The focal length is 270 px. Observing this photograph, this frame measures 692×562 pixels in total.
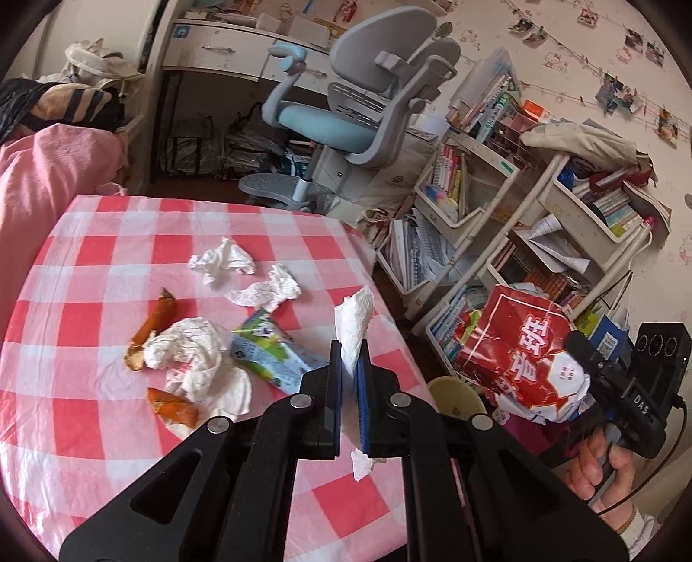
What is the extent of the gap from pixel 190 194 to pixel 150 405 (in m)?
1.174

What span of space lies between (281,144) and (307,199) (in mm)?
638

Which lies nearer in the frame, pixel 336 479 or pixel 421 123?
pixel 336 479

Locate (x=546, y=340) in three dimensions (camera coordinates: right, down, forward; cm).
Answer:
(16.0, 4.6, 16.2)

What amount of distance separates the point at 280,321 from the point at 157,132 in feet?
3.806

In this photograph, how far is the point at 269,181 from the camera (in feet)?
3.327

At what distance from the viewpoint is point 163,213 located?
313 mm

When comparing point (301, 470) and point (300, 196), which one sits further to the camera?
point (300, 196)

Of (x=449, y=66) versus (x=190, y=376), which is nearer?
(x=190, y=376)

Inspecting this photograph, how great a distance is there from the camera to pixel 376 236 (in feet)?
3.339

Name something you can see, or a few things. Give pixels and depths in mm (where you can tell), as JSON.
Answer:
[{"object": "yellow bin", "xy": [456, 391], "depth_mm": 565}, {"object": "white tissue", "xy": [354, 320], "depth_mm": 107}, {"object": "red-checked table", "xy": [87, 277]}, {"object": "flattened drink carton", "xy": [273, 355], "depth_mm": 211}]

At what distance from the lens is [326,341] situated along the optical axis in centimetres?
29.3

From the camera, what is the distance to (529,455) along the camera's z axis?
46 millimetres

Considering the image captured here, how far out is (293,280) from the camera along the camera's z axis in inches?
12.57

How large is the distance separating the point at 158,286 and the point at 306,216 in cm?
27.6

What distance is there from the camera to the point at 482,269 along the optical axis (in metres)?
0.718

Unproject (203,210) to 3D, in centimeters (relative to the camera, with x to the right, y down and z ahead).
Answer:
(-21.2, -10.7, 35.5)

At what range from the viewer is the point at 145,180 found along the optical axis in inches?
35.18
